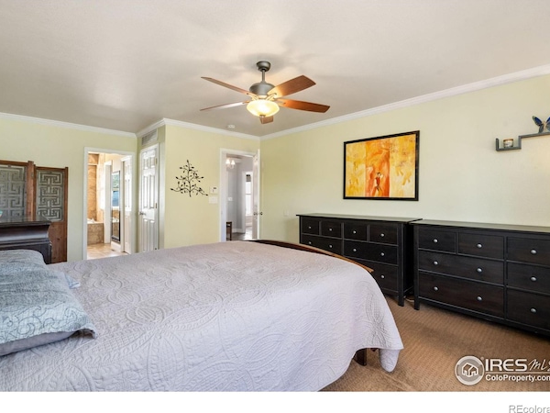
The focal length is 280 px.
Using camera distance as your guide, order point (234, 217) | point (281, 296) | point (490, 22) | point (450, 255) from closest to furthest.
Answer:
point (281, 296), point (490, 22), point (450, 255), point (234, 217)

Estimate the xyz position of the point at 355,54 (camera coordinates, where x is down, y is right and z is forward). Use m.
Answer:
(-1.30, 0.69, 2.40)

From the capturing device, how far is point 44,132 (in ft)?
14.6

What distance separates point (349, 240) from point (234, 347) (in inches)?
105

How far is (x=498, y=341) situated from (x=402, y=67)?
2.56 meters

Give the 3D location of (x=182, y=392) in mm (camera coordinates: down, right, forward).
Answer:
(655, -326, 985)

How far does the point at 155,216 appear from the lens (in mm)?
4695

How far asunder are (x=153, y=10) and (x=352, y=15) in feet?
4.40

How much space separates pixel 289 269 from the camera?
1762 millimetres

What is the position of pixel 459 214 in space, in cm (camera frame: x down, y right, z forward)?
(9, 209, 317)

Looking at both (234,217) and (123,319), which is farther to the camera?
(234,217)

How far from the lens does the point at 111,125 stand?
4.72 m

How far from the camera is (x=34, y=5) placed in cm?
181

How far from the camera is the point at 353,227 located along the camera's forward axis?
3.50 metres

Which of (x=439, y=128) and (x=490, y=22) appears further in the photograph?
(x=439, y=128)

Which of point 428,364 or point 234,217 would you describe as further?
point 234,217

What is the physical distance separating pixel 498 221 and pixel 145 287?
3324 mm

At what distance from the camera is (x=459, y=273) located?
9.03ft

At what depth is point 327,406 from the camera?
1.00 m

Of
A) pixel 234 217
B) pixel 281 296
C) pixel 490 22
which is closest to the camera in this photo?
pixel 281 296

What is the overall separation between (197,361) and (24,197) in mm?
4640

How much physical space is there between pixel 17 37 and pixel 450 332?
14.3 ft

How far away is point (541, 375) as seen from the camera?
196 centimetres
